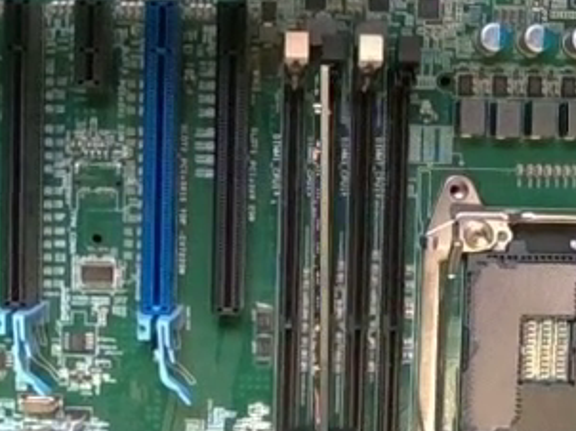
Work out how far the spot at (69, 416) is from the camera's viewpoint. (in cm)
22.8

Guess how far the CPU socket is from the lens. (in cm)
23.0

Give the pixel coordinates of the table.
no table in view

